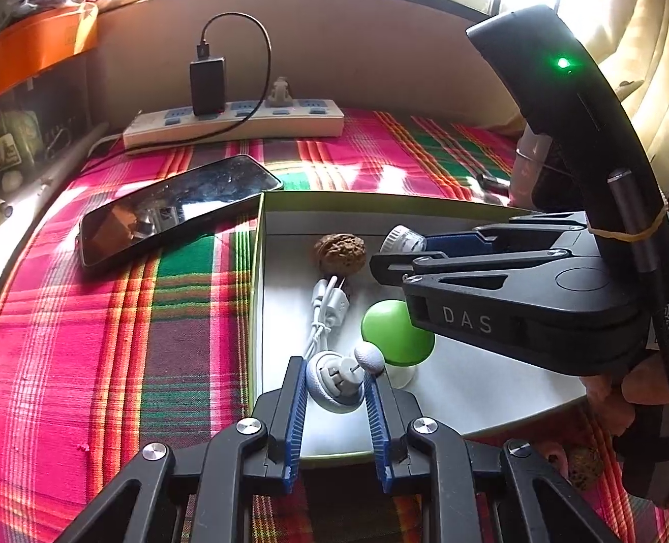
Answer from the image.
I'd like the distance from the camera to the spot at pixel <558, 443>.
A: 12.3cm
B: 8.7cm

A

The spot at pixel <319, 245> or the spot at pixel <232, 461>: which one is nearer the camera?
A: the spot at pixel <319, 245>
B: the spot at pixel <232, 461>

B

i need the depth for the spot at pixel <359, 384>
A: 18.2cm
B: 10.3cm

B

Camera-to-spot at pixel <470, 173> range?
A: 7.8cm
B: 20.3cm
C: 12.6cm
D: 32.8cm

D

